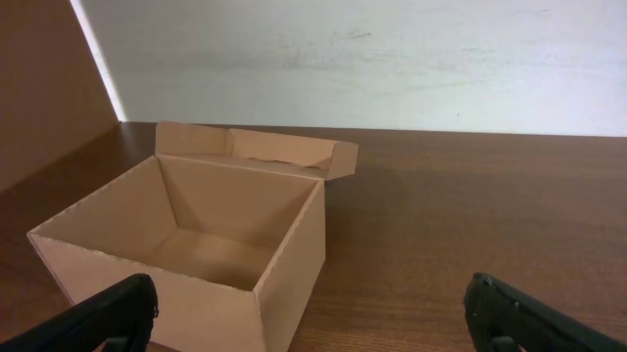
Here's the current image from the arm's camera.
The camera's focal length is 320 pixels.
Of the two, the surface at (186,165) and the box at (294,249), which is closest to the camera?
Should be the box at (294,249).
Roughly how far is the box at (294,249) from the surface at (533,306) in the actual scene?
Close to 7.0 inches.
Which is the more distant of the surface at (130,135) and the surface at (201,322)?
The surface at (130,135), by depth.
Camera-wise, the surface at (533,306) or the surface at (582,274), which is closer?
The closer one is the surface at (533,306).
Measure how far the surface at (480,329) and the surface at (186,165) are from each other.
I get 12.2 inches.
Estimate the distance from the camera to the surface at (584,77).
20.1 inches, roughly.
